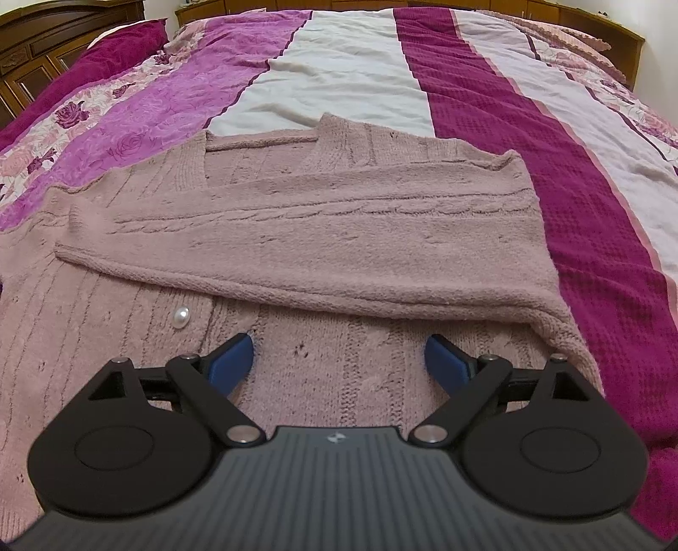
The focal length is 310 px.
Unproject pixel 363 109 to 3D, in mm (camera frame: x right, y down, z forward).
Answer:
(30, -190, 353)

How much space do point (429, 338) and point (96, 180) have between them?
0.411m

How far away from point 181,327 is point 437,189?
0.195 metres

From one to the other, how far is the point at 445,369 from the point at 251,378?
0.090 m

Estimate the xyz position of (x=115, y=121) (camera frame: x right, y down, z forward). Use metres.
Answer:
(-0.463, -0.297, 0.483)

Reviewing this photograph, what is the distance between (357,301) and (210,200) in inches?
6.26

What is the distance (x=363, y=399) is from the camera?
133 mm

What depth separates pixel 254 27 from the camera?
2.602ft

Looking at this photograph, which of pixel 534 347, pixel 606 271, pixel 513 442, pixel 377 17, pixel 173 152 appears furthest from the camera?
pixel 377 17

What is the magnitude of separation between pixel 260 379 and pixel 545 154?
32.8 centimetres

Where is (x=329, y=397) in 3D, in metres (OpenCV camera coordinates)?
(-0.004, 0.060, 0.134)

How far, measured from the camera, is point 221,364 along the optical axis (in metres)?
0.099

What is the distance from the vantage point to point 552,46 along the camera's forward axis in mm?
606

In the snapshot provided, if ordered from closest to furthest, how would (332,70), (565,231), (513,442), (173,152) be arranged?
(513,442) → (565,231) → (173,152) → (332,70)

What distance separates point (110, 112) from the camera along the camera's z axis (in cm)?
54.6

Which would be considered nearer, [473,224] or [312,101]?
[473,224]

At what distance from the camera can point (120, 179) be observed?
299 millimetres

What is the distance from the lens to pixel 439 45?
2.082 feet

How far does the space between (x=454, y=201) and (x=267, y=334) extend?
154 mm

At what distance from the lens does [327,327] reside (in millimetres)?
156

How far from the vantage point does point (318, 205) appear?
0.220 meters

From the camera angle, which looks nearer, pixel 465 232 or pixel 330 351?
pixel 330 351

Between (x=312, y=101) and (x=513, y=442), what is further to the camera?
(x=312, y=101)
